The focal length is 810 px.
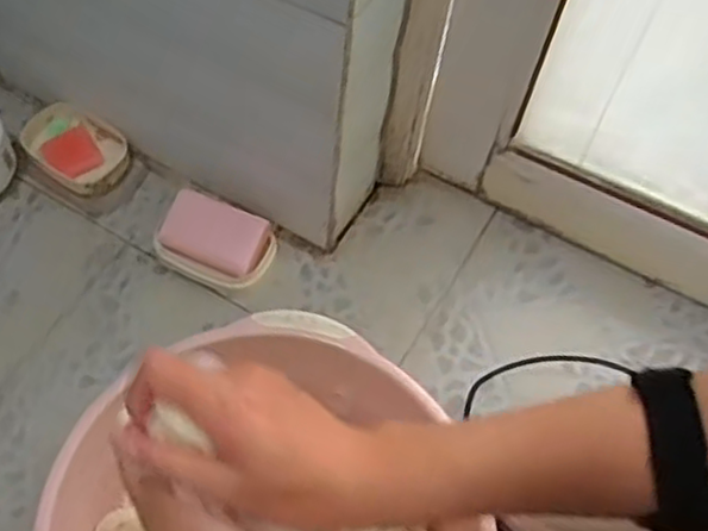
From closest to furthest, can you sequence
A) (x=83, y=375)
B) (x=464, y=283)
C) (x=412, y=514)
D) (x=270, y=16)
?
(x=412, y=514)
(x=270, y=16)
(x=83, y=375)
(x=464, y=283)

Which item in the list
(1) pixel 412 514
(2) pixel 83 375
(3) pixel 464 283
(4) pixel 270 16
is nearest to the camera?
(1) pixel 412 514

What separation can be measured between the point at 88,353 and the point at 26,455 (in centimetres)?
11.0

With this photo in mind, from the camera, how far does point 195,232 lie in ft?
2.65

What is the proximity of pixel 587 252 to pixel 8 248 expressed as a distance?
0.61 meters

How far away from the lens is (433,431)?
1.250ft

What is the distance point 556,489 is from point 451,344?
42.0 cm

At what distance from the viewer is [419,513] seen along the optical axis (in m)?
0.37

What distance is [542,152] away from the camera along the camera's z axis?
0.81 meters

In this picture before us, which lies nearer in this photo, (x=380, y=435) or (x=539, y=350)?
(x=380, y=435)

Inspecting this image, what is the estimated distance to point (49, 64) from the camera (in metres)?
0.87

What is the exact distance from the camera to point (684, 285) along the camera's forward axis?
84.1cm

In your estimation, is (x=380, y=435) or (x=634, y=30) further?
(x=634, y=30)

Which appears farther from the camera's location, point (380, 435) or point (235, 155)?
point (235, 155)

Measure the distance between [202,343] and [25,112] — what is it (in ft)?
1.63

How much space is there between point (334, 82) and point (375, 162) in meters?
0.19

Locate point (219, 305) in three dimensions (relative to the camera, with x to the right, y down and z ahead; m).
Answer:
(-0.135, 0.040, 0.800)

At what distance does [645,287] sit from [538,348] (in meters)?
0.14

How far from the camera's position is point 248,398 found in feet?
1.23

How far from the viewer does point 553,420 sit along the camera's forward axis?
373mm

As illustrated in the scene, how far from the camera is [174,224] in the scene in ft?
2.67

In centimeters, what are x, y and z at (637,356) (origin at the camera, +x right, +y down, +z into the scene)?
(26.1, 8.4, 80.4)

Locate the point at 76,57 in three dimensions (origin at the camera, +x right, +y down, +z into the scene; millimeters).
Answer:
(-297, -224, 828)
